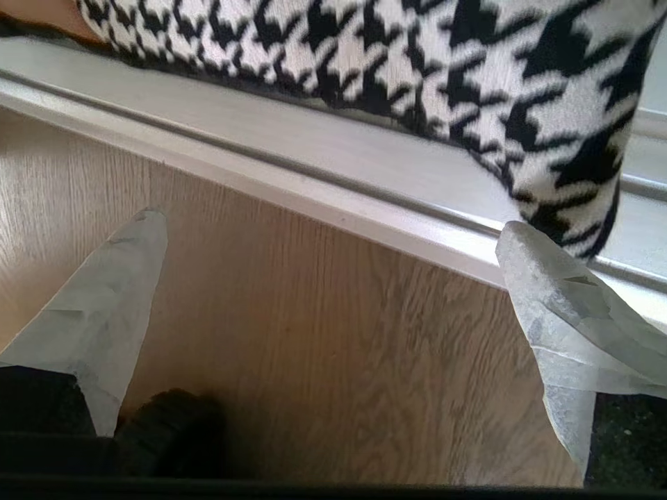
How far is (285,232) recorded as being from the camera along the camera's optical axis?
38.1 centimetres

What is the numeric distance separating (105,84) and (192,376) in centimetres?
31.2

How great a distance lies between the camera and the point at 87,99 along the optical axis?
0.334 m

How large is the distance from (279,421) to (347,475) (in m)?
0.083

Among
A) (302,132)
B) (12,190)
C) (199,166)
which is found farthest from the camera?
(12,190)

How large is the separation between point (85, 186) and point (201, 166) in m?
0.227

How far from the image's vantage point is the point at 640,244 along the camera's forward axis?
222mm

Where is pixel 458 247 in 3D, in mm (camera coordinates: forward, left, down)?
(257, -68, -1)

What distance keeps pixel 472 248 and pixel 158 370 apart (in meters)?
0.400

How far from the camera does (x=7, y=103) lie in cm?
38.4

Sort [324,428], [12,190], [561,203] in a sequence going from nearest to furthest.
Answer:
[561,203] → [324,428] → [12,190]

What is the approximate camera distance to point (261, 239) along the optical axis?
392 mm

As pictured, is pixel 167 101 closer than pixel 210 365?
Yes

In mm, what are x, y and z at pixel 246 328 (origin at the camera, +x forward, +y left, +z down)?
(430, 86, 76)

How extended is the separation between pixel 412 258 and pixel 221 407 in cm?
28.1

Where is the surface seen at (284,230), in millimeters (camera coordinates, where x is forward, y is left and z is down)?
(380, 43, -16)

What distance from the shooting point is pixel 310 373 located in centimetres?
41.5

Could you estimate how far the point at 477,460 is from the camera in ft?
1.222

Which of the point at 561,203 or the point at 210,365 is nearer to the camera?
the point at 561,203

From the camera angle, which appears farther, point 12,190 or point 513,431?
point 12,190

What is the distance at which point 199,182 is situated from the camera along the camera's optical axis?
0.402m

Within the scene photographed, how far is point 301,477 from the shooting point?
463mm

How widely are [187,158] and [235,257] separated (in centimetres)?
11.9
